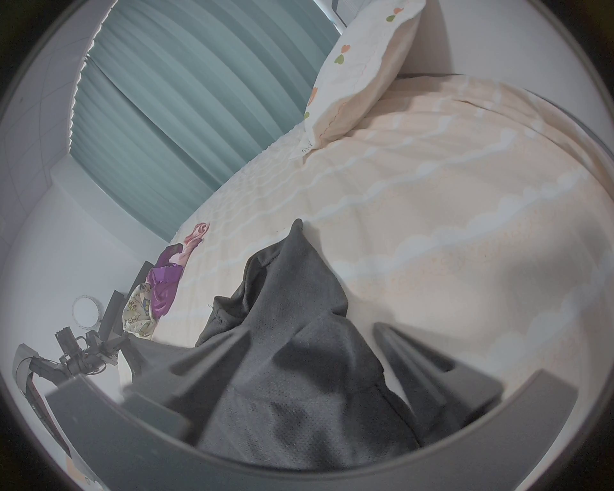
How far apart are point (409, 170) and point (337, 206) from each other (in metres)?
0.083

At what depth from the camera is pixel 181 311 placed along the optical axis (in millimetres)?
268

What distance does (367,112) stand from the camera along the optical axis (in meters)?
0.256

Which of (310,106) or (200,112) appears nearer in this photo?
(310,106)

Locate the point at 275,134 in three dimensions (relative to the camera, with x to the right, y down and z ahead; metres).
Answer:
(-0.239, -0.861, 1.129)

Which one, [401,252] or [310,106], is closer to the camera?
[401,252]

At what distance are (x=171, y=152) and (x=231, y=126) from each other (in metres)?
0.691

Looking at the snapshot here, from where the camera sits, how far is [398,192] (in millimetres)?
132

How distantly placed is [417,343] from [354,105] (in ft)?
1.094

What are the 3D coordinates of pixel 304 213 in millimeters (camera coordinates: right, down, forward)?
(-2, -38, 194)

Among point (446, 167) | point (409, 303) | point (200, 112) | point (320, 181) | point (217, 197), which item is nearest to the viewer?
point (409, 303)

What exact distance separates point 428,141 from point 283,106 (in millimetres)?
1242

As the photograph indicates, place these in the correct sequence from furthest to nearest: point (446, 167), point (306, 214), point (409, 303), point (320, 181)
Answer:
point (320, 181)
point (306, 214)
point (446, 167)
point (409, 303)

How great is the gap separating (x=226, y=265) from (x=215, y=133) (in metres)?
1.419

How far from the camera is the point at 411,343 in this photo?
2.90 inches

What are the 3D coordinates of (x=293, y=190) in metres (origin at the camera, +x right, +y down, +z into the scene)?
(-0.020, -0.087, 0.252)

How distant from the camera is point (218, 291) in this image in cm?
21.5

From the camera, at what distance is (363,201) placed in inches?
5.93

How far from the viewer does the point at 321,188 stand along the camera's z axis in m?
0.205

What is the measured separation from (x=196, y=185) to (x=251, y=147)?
0.726 meters

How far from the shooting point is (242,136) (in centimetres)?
113.3

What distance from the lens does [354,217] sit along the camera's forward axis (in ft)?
0.477
